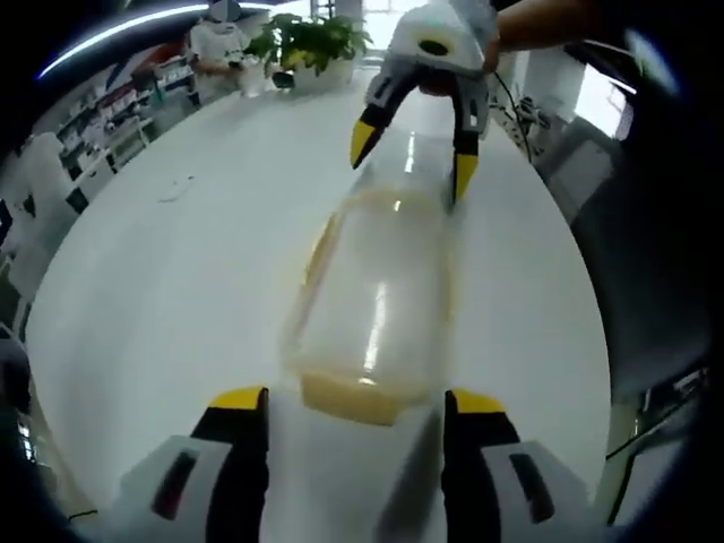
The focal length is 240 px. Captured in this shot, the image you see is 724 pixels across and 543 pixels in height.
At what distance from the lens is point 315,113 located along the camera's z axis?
0.43 metres

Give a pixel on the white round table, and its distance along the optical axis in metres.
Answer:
(170, 283), 0.185 metres

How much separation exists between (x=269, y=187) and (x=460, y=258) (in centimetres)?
22.9

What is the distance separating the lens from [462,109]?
0.16m

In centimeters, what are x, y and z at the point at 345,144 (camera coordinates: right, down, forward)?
(-2.1, -20.8, 32.5)

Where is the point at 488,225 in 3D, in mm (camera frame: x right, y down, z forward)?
(138, -58, 226)

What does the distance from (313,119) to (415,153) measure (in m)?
0.24

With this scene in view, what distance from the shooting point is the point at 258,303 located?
17.4 centimetres

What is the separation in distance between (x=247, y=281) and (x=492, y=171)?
0.36 meters

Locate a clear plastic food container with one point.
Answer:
(373, 306)

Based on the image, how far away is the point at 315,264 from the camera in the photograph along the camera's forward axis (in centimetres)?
19.5

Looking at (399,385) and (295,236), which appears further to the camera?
(295,236)

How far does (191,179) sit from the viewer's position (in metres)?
0.30

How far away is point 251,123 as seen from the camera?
42.5cm

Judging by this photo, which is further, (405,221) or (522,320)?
(405,221)

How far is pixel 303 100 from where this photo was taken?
526 mm

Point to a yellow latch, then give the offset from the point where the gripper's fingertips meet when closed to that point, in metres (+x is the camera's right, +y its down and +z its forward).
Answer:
[345,398], offset (-0.006, 0.024, 0.013)

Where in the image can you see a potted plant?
(306,40)

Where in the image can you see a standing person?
(221, 34)

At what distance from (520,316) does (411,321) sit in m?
0.10

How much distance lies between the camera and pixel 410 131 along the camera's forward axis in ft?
1.19
